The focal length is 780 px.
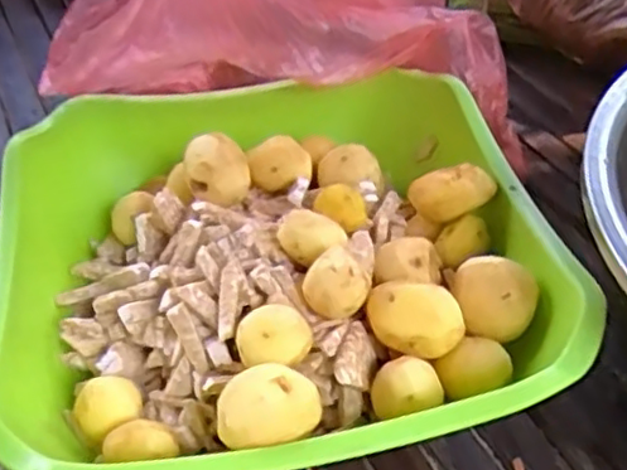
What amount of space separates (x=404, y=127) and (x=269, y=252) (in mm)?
153

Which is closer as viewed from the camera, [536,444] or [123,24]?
[536,444]

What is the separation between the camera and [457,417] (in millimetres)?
322

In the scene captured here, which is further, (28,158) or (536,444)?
(28,158)

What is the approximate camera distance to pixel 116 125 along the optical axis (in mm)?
492

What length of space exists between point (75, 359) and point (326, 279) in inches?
5.64

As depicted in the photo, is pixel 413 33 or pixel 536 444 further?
pixel 413 33

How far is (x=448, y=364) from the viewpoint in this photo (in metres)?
0.364

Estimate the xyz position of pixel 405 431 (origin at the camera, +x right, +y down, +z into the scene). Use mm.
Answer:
(37, 80, 321)

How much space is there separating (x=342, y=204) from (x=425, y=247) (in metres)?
0.051

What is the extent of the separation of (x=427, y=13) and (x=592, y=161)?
0.618ft

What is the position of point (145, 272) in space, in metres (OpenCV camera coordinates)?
(-0.089, 0.020, 0.408)

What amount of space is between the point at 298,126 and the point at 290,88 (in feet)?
0.083

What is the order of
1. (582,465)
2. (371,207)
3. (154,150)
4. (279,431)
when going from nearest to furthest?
(279,431)
(582,465)
(371,207)
(154,150)

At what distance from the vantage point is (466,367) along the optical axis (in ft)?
1.195

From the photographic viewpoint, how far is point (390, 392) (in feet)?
1.171

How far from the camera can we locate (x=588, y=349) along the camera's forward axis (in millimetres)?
338

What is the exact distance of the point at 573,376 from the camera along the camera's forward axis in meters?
0.330

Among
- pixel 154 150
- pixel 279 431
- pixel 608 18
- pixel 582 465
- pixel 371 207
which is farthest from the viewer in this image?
pixel 608 18

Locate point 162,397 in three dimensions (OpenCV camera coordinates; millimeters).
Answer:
(-74, 79, 374)

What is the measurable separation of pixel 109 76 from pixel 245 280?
0.228 meters

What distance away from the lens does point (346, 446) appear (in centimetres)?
31.7

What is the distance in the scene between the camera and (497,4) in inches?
27.28
